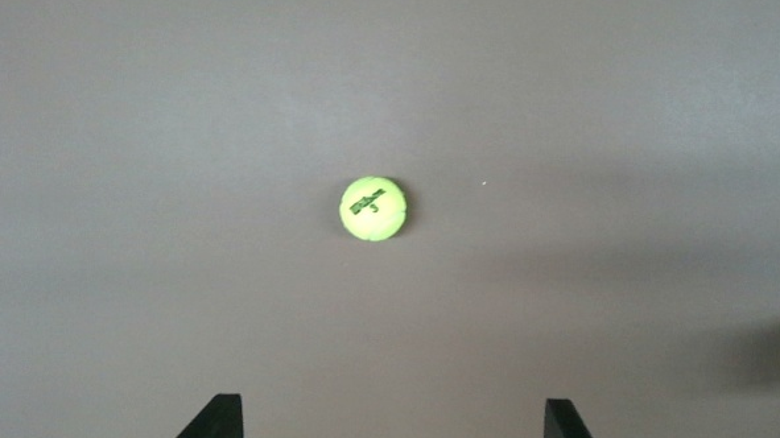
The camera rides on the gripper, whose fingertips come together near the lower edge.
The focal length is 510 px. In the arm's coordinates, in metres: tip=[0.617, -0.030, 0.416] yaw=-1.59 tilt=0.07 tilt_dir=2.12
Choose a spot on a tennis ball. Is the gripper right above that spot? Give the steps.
Tennis ball: at (374, 207)
Where the gripper would land: (440, 241)
Offset right in the image ≈ -0.064 m
Offset up in the image ≈ 0.044 m
Image right, in the arm's axes = (cos(yaw), sin(yaw)) = (cos(-1.59), sin(-1.59)) = (-0.019, -1.000)
Image up, in the arm's axes = (-sin(yaw), cos(yaw)) = (1.000, -0.019)
Move = offset right × image right + offset up × image up = -0.064 × (-0.019, -1.000) + 0.044 × (1.000, -0.019) = (0.045, 0.063) m
Goal = tip + move = (0.617, -0.030) + (0.045, 0.063) = (0.662, 0.033) m
Length of the move = √(0.045² + 0.063²) = 0.077 m
Lined up (within 0.02 m)? 0.077 ≥ 0.02, so no
